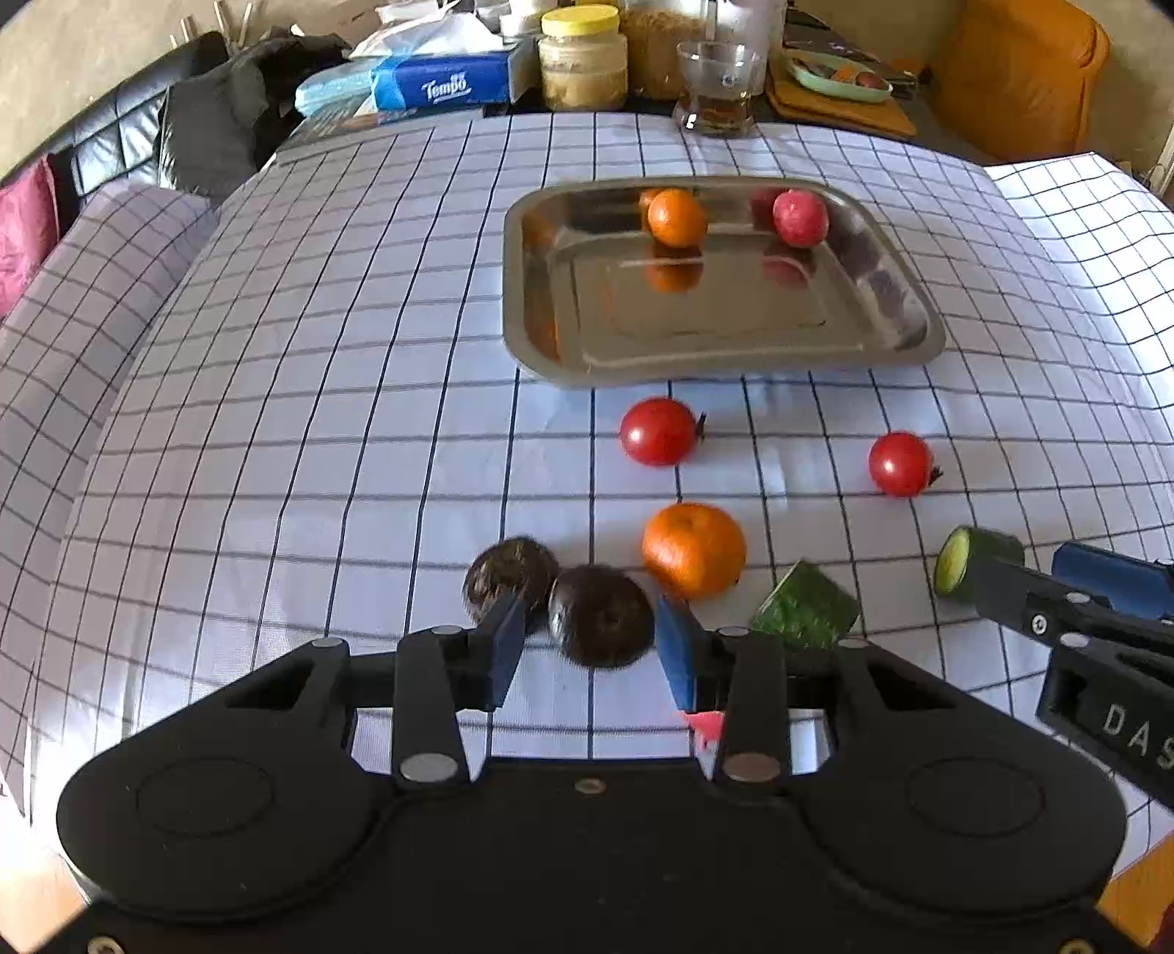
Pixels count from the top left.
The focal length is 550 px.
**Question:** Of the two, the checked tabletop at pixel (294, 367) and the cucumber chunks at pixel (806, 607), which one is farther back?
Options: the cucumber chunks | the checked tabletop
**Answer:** the checked tabletop

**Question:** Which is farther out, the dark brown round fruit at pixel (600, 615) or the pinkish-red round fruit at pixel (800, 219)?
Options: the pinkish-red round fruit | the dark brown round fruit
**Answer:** the pinkish-red round fruit

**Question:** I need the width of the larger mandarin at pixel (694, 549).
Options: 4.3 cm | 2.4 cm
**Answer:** 4.3 cm

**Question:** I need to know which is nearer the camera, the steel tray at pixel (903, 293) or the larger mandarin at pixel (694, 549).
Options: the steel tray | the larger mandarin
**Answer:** the larger mandarin

